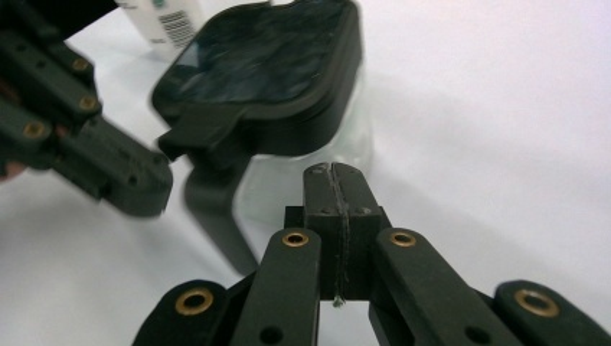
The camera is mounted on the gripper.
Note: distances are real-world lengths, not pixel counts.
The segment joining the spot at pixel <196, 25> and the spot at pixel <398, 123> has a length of 209 millimetres.
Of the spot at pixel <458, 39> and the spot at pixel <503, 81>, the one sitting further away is the spot at pixel <458, 39>.
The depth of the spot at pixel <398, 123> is 194 millimetres.
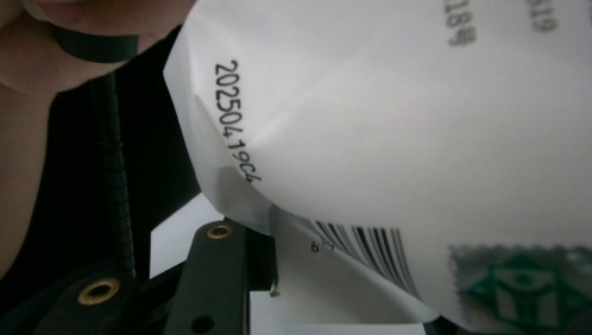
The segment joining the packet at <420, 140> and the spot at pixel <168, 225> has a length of 407 millimetres.
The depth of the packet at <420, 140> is 49 millimetres.
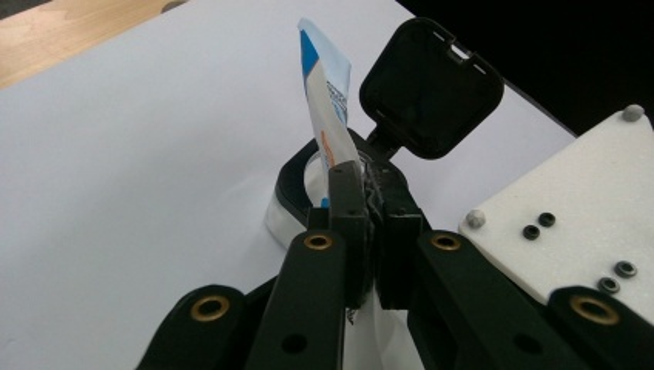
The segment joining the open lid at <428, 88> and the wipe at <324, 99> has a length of 99 millimetres.
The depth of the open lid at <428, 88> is 204 millimetres.
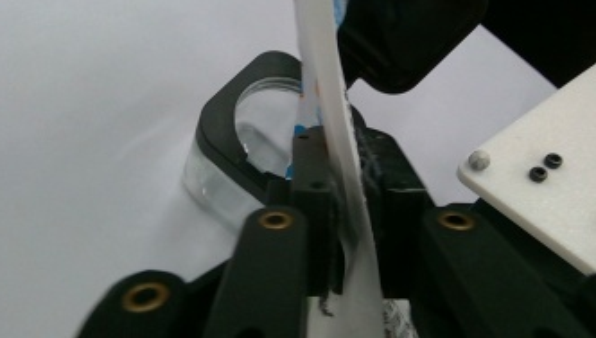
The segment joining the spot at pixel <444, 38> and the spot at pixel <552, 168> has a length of 91 millimetres.
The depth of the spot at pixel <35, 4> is 255 millimetres.
